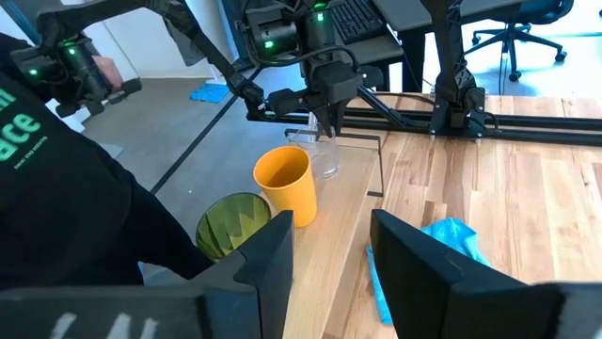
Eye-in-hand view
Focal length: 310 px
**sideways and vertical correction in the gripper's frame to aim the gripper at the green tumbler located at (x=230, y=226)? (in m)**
left by 0.104 meters, down by 0.140 meters

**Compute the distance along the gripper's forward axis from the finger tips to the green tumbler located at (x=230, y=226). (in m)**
~0.234 meters

